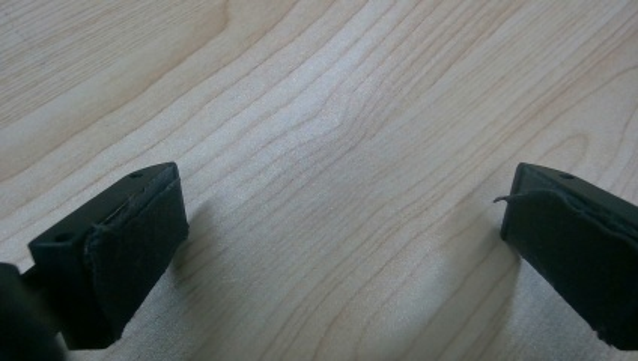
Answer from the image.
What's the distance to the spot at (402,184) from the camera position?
Roughly 4.1 in.
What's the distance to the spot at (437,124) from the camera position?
Roughly 4.4 in.
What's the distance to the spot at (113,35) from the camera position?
Roughly 5.0 in.
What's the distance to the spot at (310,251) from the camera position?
Roughly 3.8 in.
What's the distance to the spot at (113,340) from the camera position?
Roughly 2.4 in.
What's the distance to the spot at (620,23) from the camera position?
Roughly 5.2 in.
